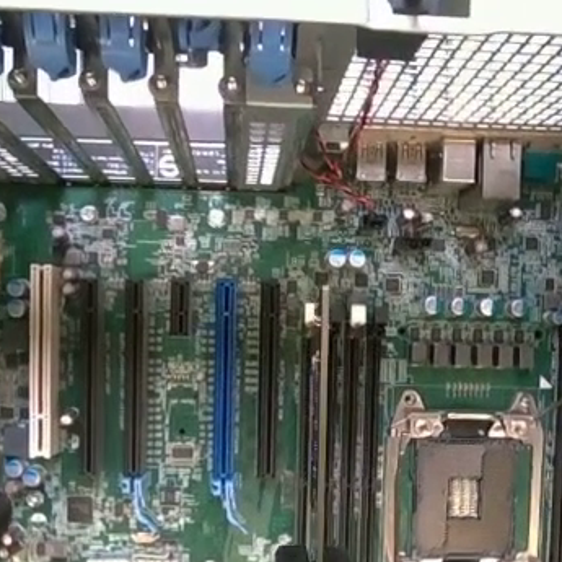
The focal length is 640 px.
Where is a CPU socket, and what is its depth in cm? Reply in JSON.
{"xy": [460, 492], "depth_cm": 30.8}
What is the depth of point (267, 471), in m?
0.298
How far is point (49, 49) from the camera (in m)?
0.172
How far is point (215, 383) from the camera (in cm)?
29.2
